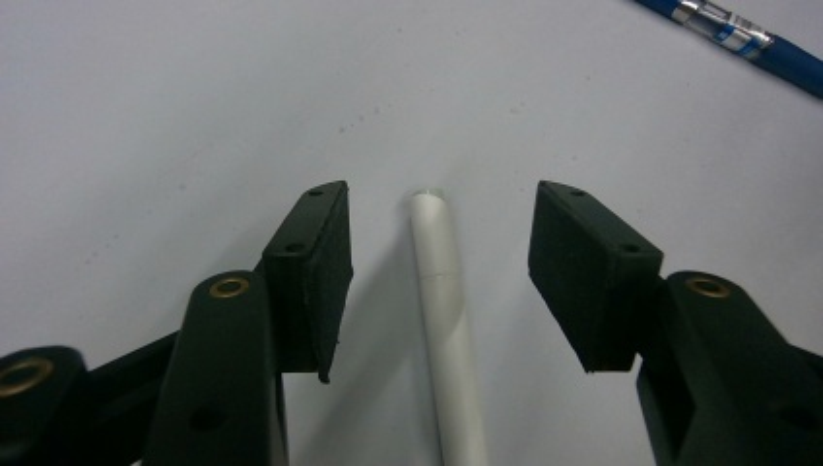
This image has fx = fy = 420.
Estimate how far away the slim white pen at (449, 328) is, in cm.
12.6
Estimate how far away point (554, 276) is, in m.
0.10
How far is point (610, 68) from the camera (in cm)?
17.2
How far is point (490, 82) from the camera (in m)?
0.16
